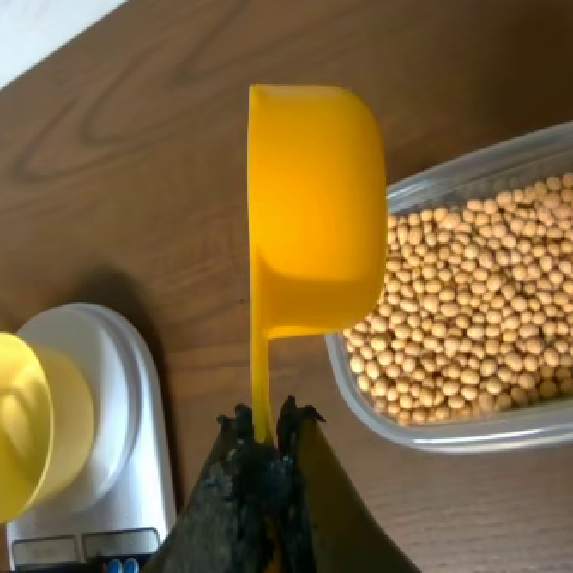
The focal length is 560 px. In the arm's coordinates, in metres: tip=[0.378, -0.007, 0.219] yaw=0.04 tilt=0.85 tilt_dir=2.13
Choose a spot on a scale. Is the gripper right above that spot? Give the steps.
Scale: at (100, 527)
Going straight down, the gripper lands at: (444, 441)
Error right in the image ≈ -0.239 m
Error up in the image ≈ -0.062 m
Image right, in the arm's axes = (cos(yaw), sin(yaw)) = (cos(0.04), sin(0.04)) = (0.999, 0.040)
Image up, in the arm's axes = (-sin(yaw), cos(yaw)) = (-0.040, 0.999)
Move = error right × image right + error up × image up = -0.239 × (0.999, 0.040) + (-0.062) × (-0.040, 0.999) = (-0.236, -0.071) m
Goal = tip + move = (0.378, -0.007) + (-0.236, -0.071) = (0.142, -0.078) m
Length of the move = √((-0.236)² + (-0.071)²) = 0.246 m
Lined up (within 0.02 m)? 0.246 ≥ 0.02, so no
